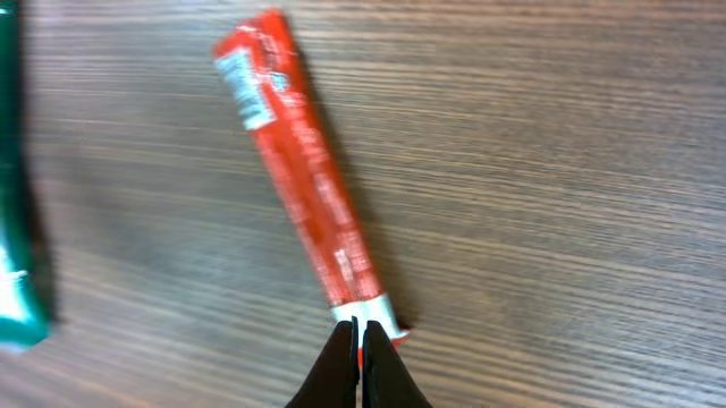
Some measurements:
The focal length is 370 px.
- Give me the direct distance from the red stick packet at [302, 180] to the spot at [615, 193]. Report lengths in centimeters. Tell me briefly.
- Around 11.7 cm, point to point.
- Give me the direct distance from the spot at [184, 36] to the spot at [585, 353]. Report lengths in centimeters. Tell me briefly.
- Around 21.6 cm, point to point.
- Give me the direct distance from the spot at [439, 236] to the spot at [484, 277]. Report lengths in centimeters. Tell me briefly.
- Around 2.5 cm, point to point.
